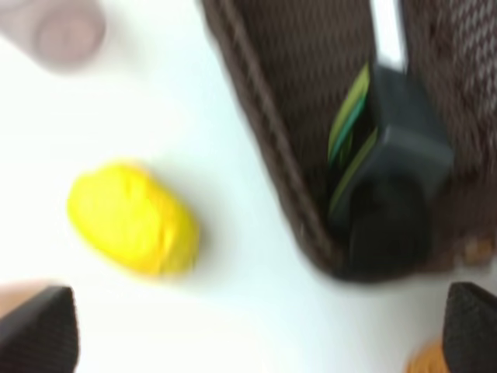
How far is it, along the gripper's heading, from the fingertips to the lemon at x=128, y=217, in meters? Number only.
0.128

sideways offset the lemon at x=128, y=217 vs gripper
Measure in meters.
0.069 to the left

